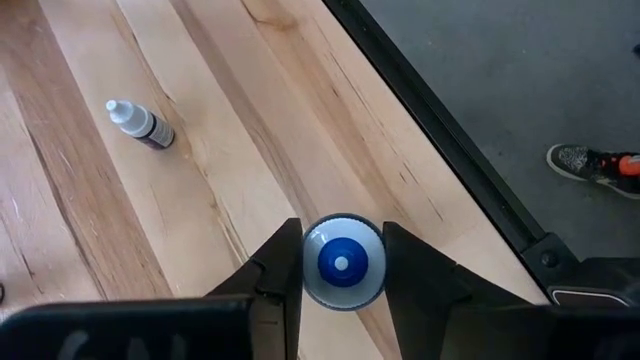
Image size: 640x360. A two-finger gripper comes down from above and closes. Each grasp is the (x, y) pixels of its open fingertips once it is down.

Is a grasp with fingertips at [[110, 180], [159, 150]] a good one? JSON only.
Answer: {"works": false, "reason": "slips"}

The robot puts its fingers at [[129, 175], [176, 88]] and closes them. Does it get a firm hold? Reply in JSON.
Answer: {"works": true}

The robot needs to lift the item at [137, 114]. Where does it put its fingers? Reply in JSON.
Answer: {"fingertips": [[124, 141], [180, 122]]}

